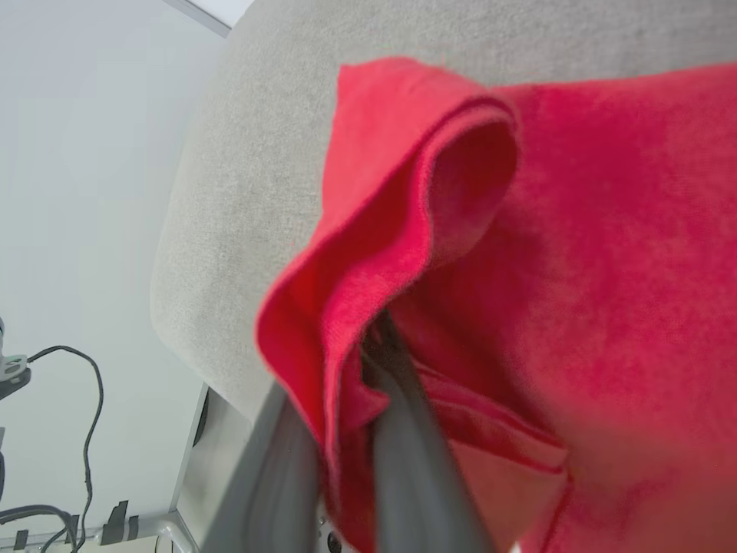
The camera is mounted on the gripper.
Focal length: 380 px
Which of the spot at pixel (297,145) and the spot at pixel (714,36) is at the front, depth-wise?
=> the spot at pixel (714,36)
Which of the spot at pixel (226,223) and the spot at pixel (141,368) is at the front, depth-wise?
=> the spot at pixel (226,223)
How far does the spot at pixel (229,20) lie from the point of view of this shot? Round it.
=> approximately 32 in
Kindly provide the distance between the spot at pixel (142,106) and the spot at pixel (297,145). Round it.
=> approximately 28 in
